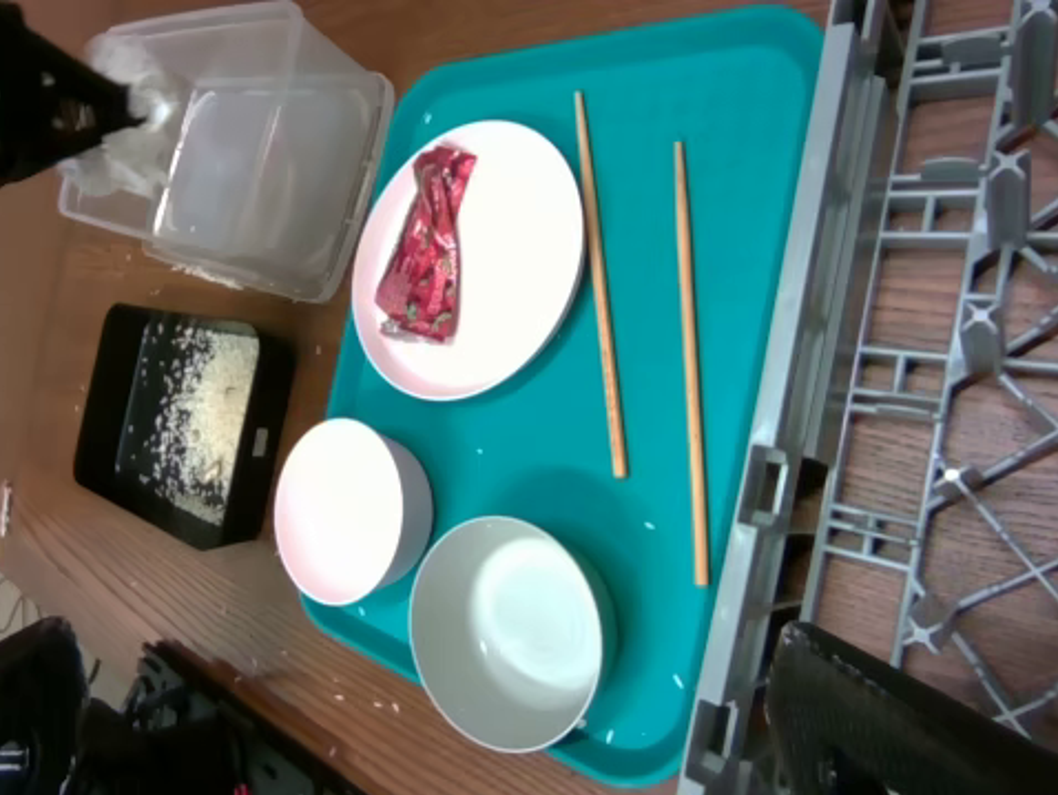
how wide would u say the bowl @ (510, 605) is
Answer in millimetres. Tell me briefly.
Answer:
The real-world width of the bowl @ (510, 605) is close to 111 mm.
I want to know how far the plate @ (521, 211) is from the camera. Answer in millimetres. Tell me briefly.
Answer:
Looking through the camera, the plate @ (521, 211) is about 456 mm away.
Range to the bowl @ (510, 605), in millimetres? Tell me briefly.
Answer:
From the lens, the bowl @ (510, 605) is about 419 mm away.
